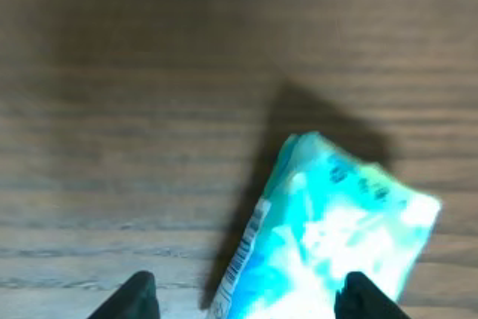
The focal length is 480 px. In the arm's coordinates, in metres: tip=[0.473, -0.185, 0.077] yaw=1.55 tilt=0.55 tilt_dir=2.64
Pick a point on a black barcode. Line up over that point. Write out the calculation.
Black barcode: pixel (238, 261)
Going straight down, the gripper lands at: (181, 231)
Error right in the image ≈ 0.016 m
Error up in the image ≈ -0.007 m
Image right, in the arm's axes = (cos(yaw), sin(yaw)) = (cos(1.55), sin(1.55)) = (0.021, 1.000)
Image up, in the arm's axes = (-sin(yaw), cos(yaw)) = (-1.000, 0.021)
Move = error right × image right + error up × image up = 0.016 × (0.021, 1.000) + (-0.007) × (-1.000, 0.021) = (0.007, 0.016) m
Target = tip + move = (0.473, -0.185) + (0.007, 0.016) = (0.480, -0.169) m
Distance to move = √(0.007² + 0.016²) = 0.017 m
Already lined up (within 0.02 m)? 0.017 < 0.02, so yes
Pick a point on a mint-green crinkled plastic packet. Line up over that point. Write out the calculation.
Mint-green crinkled plastic packet: pixel (340, 220)
Going straight down, the gripper lands at: (181, 231)
Error right in the image ≈ 0.045 m
Error up in the image ≈ 0.008 m
Image right, in the arm's axes = (cos(yaw), sin(yaw)) = (cos(1.55), sin(1.55)) = (0.021, 1.000)
Image up, in the arm's axes = (-sin(yaw), cos(yaw)) = (-1.000, 0.021)
Move = error right × image right + error up × image up = 0.045 × (0.021, 1.000) + 0.008 × (-1.000, 0.021) = (-0.007, 0.045) m
Target = tip + move = (0.473, -0.185) + (-0.007, 0.045) = (0.466, -0.140) m
Distance to move = √((-0.007)² + 0.045²) = 0.046 m
Already lined up (within 0.02 m)? 0.046 ≥ 0.02, so no
